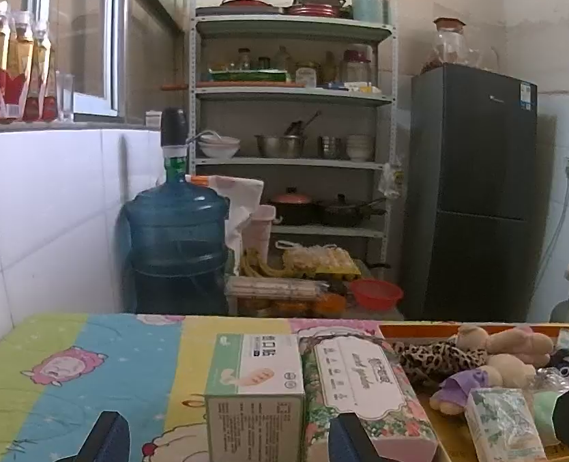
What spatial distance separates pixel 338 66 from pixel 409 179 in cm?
73.5

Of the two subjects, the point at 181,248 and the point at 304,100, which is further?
the point at 304,100

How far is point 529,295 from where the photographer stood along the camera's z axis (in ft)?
6.817

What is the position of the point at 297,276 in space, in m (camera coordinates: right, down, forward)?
(0.048, 0.160, 1.505)

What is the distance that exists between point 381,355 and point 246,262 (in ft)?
3.871

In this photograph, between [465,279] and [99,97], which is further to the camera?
[465,279]

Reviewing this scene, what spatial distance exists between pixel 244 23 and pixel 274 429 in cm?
204.2

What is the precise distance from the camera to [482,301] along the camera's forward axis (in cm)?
203.3

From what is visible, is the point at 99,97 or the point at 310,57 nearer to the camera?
the point at 99,97

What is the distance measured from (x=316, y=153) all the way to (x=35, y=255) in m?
1.882

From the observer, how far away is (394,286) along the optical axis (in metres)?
1.363

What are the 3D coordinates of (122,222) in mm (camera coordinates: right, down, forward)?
(-411, -32, 1025)

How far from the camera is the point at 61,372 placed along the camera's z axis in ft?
1.192

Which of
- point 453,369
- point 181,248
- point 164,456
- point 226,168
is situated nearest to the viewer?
point 164,456

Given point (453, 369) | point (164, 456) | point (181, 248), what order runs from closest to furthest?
point (164, 456)
point (453, 369)
point (181, 248)

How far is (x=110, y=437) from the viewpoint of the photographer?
0.294 feet

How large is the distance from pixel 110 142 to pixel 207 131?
1360 mm

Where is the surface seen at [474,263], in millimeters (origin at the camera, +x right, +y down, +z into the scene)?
(964, 129, 1982)

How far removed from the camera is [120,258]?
0.997 metres

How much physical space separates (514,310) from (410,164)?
0.993 meters

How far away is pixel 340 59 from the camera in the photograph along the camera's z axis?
2.239m

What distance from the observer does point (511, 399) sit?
27.8cm

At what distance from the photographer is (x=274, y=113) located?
2264 mm
